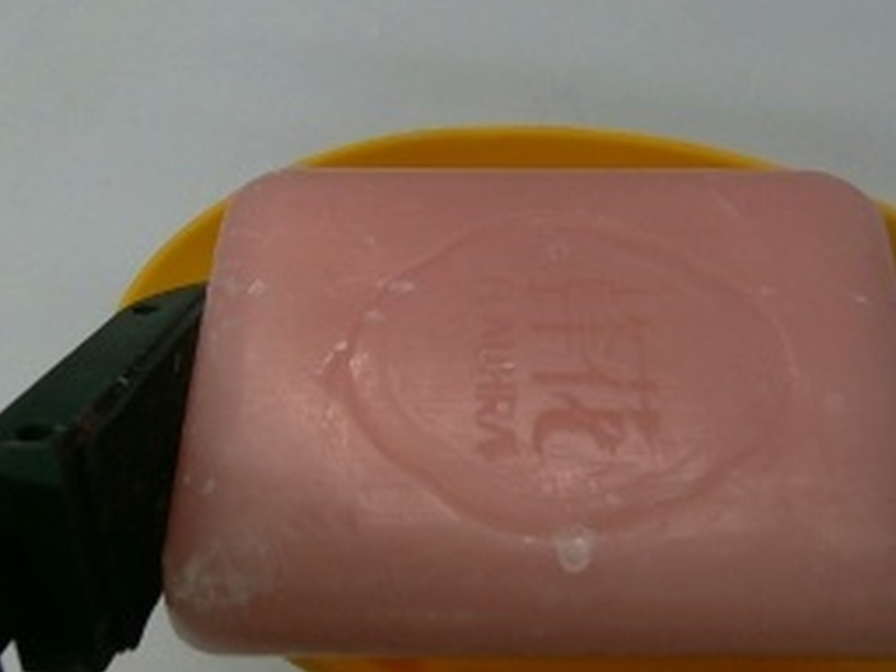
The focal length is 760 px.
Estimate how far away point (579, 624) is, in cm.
6.9
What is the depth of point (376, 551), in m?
0.069
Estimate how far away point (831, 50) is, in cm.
16.2
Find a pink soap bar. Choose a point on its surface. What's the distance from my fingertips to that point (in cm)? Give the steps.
Where the fingertips would meet: pixel (530, 355), depth ≈ 11.2 cm
Pink soap bar: pixel (561, 425), depth ≈ 7.3 cm
Forward = object depth - fingertip depth = 7.3 - 11.2 = -3.9 cm
Right of the fingertips ≈ 0.0 cm
Down from the fingertips ≈ 0.4 cm
Distance = sqrt(forward^2 + right^2 + down^2) = sqrt((-3.9)^2 + 0.0^2 + 0.4^2) = 3.9 cm
